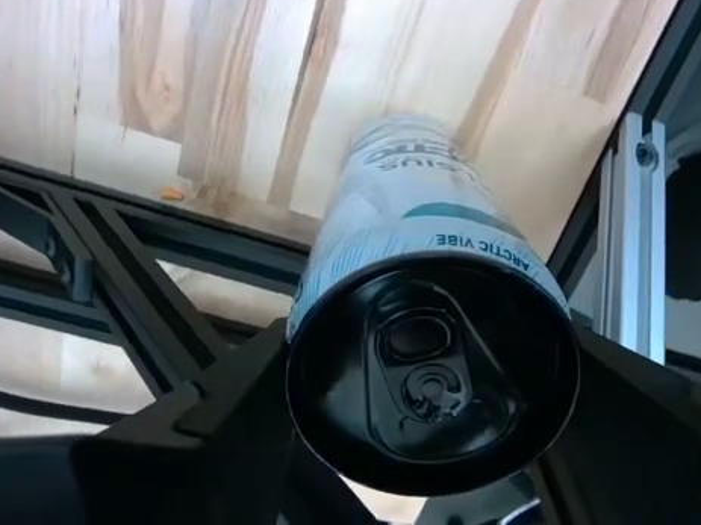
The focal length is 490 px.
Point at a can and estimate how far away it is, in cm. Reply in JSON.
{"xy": [430, 383], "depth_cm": 9.1}
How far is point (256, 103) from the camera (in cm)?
25.1
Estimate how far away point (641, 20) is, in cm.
23.1
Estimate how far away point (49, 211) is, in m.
0.216
